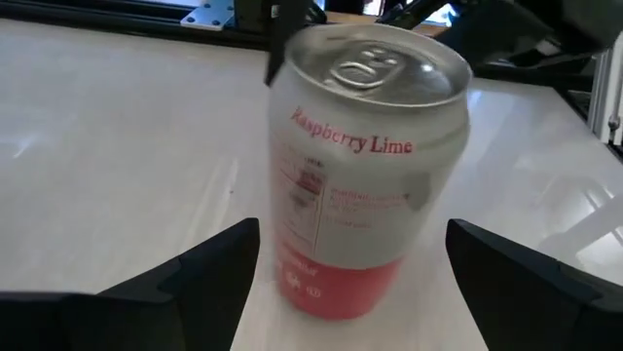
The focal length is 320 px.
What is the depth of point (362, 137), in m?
0.08
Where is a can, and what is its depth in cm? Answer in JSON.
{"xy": [368, 118], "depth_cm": 8.3}
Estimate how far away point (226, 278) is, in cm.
8.1
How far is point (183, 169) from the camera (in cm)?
22.5
